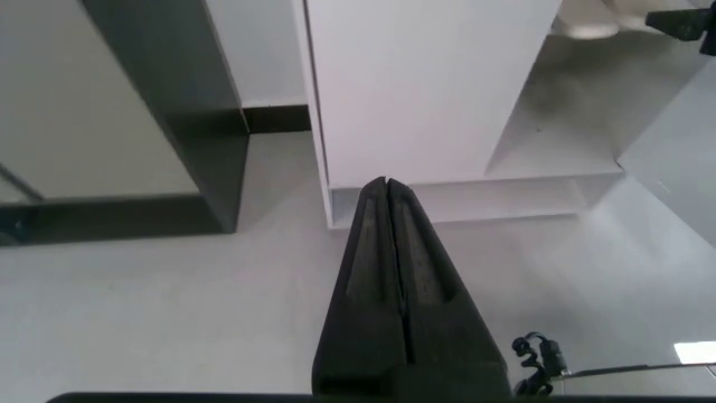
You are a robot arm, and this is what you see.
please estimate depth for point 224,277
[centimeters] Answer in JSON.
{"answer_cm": 65.0}
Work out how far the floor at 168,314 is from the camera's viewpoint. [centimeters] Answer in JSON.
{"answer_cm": 61.6}
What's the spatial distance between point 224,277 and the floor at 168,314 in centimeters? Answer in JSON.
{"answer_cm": 10.5}
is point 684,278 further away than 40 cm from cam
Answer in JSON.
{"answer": true}
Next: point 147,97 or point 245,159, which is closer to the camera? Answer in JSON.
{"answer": "point 147,97"}
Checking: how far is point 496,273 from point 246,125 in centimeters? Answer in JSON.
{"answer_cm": 58.5}
